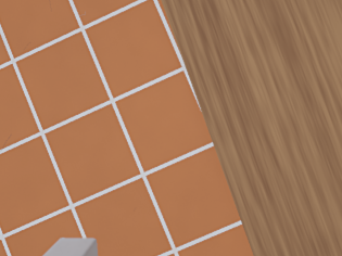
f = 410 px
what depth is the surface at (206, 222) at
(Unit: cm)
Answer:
~24.0 cm
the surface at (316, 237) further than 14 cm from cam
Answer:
yes
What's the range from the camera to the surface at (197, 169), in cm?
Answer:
~24.1 cm
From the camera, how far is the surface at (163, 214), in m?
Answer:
~0.248 m
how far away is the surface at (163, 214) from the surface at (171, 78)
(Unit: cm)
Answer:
~7.9 cm
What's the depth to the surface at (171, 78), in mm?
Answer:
~244 mm
